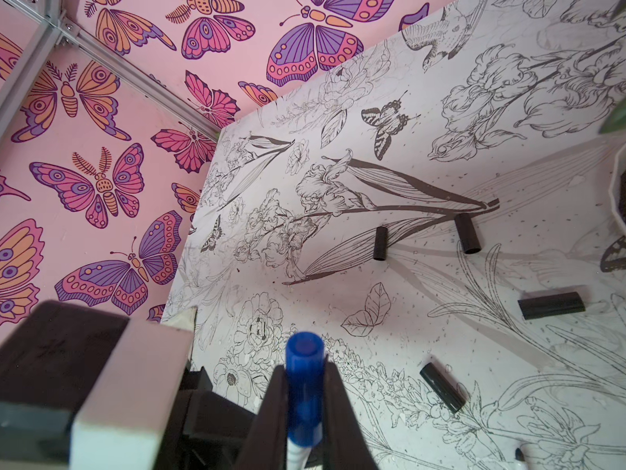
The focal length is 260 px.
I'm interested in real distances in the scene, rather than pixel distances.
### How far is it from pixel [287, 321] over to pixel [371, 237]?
about 156mm

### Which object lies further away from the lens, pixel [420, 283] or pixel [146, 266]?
pixel [146, 266]

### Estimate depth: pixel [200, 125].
about 740mm

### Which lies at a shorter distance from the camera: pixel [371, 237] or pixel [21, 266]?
pixel [371, 237]

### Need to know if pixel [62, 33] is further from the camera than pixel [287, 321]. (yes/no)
yes

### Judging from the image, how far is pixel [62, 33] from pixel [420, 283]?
about 803mm

